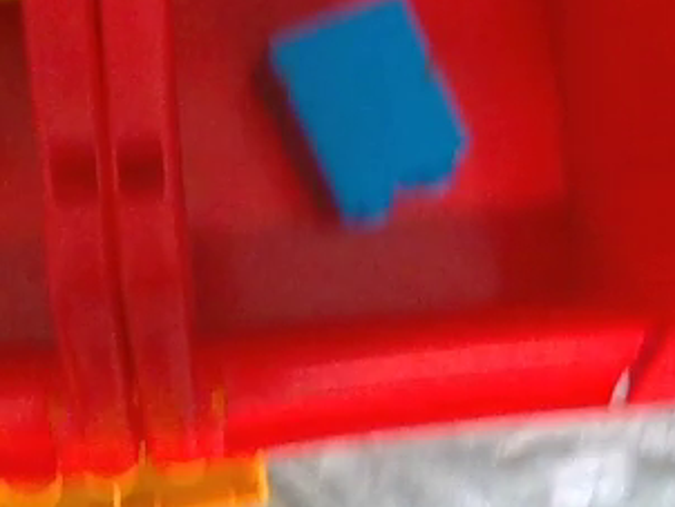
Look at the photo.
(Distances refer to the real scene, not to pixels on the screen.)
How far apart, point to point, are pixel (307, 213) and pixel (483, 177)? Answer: 0.046 m
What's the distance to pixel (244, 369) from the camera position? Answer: 0.169 m
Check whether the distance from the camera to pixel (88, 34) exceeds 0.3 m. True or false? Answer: false
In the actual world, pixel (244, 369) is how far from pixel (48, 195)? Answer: 0.055 m
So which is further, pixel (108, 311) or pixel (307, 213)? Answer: pixel (307, 213)
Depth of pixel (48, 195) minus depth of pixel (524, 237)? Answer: -0.093 m
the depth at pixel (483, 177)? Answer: 0.223 m
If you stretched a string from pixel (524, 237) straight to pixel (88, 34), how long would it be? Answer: 0.128 m
